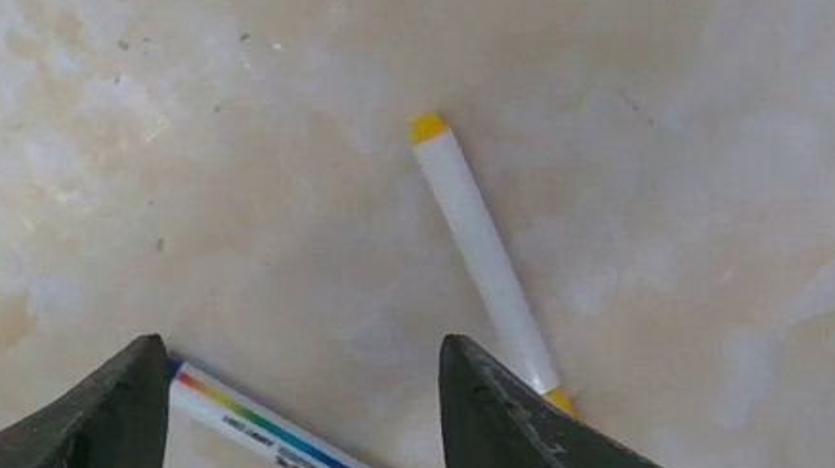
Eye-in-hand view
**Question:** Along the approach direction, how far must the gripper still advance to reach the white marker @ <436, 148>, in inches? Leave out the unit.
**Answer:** 2.5

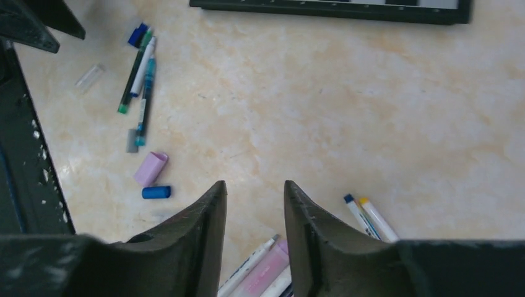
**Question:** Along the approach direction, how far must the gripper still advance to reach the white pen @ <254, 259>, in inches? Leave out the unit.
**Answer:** 0.7

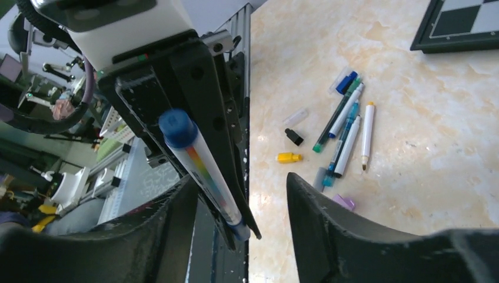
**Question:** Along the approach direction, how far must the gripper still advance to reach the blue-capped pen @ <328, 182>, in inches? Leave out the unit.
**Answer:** 3.3

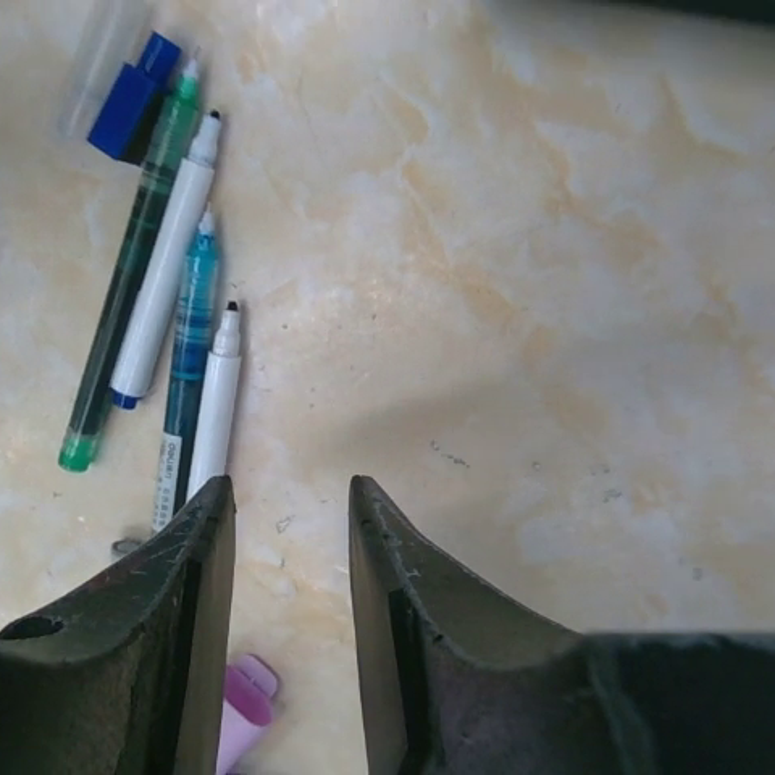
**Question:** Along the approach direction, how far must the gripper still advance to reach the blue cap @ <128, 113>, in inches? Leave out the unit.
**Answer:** 3.6

